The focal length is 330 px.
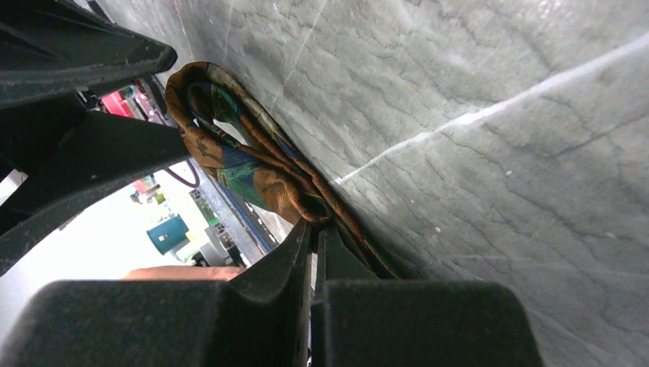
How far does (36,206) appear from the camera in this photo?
0.162m

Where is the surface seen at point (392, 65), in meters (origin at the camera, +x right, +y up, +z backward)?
(0.014, 0.025, -0.072)

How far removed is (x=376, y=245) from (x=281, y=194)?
0.046m

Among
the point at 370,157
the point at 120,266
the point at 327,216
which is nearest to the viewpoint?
the point at 370,157

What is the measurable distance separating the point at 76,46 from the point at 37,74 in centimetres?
1.9

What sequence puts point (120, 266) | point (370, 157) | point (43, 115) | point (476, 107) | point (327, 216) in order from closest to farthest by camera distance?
point (476, 107) → point (370, 157) → point (327, 216) → point (43, 115) → point (120, 266)

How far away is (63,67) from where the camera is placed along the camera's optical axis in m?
0.124

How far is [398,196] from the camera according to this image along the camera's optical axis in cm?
10.0

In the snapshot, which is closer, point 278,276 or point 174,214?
point 278,276

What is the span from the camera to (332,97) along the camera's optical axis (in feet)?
0.327

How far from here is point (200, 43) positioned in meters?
0.177

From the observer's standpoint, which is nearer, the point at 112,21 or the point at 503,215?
the point at 503,215

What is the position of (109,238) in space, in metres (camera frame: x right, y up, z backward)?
(-1.843, -0.474, -2.738)

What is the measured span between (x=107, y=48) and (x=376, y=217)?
12.6 centimetres

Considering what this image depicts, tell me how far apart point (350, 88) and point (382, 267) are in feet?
0.232

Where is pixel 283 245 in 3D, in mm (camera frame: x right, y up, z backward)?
(-15, -20, -106)

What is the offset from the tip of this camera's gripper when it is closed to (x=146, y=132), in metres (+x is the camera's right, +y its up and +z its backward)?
(-0.101, 0.047, -0.042)

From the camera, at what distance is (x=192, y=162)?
21.17 inches

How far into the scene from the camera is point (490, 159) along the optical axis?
65 mm

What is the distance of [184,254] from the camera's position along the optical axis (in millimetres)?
2598

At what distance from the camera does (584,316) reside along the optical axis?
2.62 inches

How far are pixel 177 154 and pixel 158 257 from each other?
293.0 cm

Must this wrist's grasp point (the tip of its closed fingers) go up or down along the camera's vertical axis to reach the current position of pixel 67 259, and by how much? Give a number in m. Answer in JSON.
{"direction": "down", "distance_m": 0.604}

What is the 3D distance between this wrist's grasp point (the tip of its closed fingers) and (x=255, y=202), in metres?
0.033

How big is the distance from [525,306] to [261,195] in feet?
0.357

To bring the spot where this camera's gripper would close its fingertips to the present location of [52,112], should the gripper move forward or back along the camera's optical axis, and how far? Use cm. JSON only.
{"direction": "forward", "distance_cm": 3.0}

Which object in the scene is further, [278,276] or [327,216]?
[327,216]
